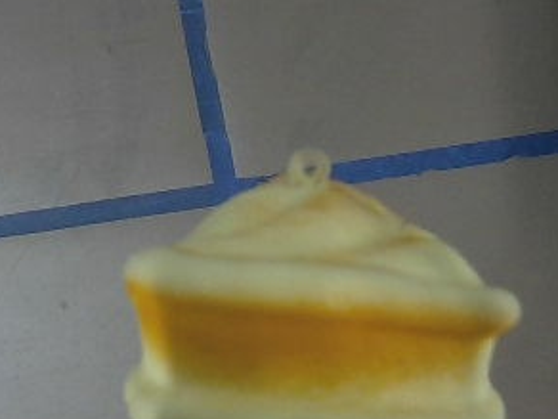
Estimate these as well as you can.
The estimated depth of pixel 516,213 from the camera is 0.386 meters.
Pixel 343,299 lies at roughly 0.122 meters from the camera.
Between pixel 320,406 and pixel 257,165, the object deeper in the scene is pixel 257,165.
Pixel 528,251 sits 0.391 meters from the camera.
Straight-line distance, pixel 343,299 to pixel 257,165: 0.260 meters.
